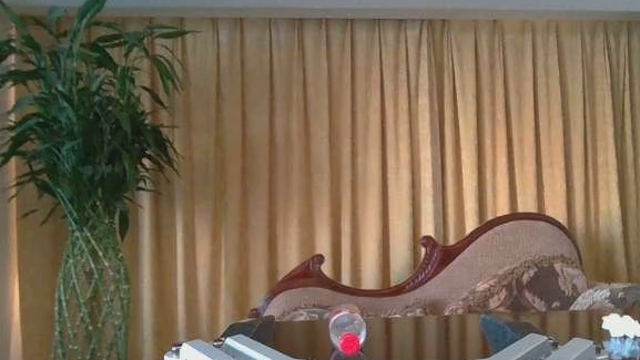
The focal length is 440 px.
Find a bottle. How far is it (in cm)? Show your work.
Pixel: (346, 322)
Endpoints: (329, 330), (365, 330)
Size in pixels = 365 − 329 = 36 px
Physical size ≈ 6.4 cm
Distance = focal length × physical size ÷ size in pixels = 440 × 6.4 ÷ 36 = 78.2 cm
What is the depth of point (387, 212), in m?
2.769
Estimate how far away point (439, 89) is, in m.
2.827
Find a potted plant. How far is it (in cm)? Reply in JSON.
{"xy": [82, 134], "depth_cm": 184.7}
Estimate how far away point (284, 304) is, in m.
2.087
